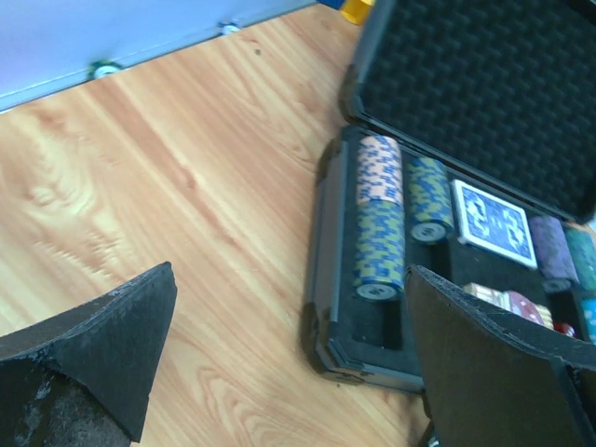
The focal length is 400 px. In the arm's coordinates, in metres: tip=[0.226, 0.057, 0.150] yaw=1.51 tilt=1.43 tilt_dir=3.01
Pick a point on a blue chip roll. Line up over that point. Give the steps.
Blue chip roll: at (377, 283)
Spot straight below the gripper: (194, 352)
Error right in the picture ≈ 0.105 m
Error up in the picture ≈ 0.044 m
Picture right, in the arm's axes = (cos(yaw), sin(yaw)) = (cos(1.51), sin(1.51)) = (0.061, 0.998)
Picture up, in the arm's axes = (-sin(yaw), cos(yaw)) = (-0.998, 0.061)
Move = error right × picture right + error up × picture up = 0.105 × (0.061, 0.998) + 0.044 × (-0.998, 0.061) = (-0.038, 0.107) m
New position = tip + move = (0.226, 0.057) + (-0.038, 0.107) = (0.188, 0.164) m
Distance to move = √((-0.038)² + 0.107²) = 0.114 m
Lined up to begin with (within 0.02 m)? 0.114 ≥ 0.02, so no
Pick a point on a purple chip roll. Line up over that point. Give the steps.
Purple chip roll: at (550, 244)
Spot straight below the gripper: (194, 352)
Error right in the picture ≈ 0.316 m
Error up in the picture ≈ 0.121 m
Picture right, in the arm's axes = (cos(yaw), sin(yaw)) = (cos(1.51), sin(1.51)) = (0.061, 0.998)
Picture up, in the arm's axes = (-sin(yaw), cos(yaw)) = (-0.998, 0.061)
Move = error right × picture right + error up × picture up = 0.316 × (0.061, 0.998) + 0.121 × (-0.998, 0.061) = (-0.101, 0.323) m
New position = tip + move = (0.226, 0.057) + (-0.101, 0.323) = (0.125, 0.380) m
Distance to move = √((-0.101)² + 0.323²) = 0.338 m
Lined up to begin with (within 0.02 m)? 0.338 ≥ 0.02, so no
